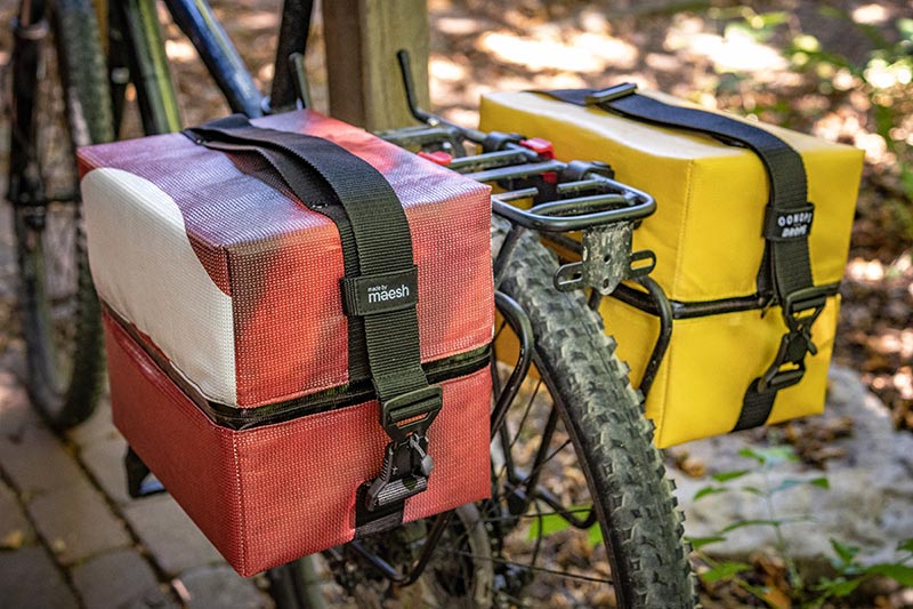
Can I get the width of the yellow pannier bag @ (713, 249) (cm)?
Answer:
31.6 cm
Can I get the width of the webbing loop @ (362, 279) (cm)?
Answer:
5.4 cm
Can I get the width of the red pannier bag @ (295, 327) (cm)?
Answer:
31.9 cm
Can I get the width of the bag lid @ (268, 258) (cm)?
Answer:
29.7 cm
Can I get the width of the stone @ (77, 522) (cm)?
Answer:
13.6 cm
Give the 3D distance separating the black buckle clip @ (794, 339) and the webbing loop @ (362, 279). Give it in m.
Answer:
0.416 m
